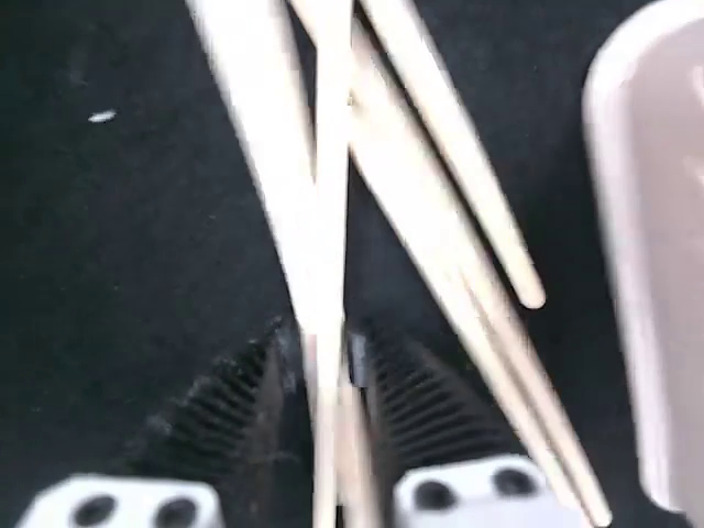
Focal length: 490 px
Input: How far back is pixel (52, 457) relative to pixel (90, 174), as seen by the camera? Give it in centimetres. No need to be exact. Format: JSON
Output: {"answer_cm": 2}
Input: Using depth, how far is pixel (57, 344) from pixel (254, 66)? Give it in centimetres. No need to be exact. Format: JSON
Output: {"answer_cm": 8}
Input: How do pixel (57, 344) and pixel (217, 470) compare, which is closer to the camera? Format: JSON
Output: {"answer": "pixel (217, 470)"}
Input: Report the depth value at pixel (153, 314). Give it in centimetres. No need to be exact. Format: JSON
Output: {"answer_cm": 11}
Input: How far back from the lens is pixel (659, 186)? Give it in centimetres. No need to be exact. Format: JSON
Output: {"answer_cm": 11}
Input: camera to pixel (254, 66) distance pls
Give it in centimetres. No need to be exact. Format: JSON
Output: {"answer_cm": 10}
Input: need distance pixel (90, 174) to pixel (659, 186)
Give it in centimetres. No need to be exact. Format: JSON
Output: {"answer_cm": 12}
